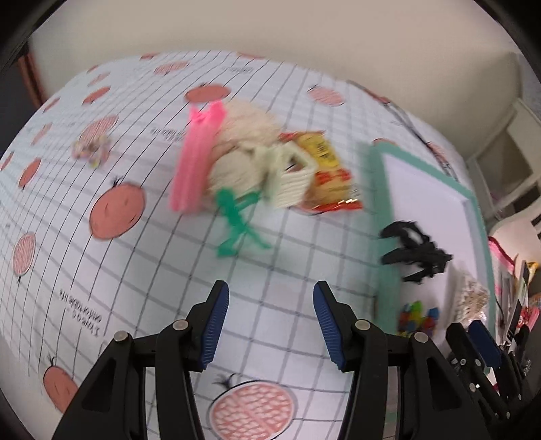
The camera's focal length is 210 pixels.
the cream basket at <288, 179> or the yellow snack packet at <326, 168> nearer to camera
cream basket
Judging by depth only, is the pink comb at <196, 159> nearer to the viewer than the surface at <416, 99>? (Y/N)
Y
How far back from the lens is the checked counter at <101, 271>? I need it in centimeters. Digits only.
13.8
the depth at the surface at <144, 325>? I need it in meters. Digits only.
0.129
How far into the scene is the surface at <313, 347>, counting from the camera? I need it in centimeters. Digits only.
14.1
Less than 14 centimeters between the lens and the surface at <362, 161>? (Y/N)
N
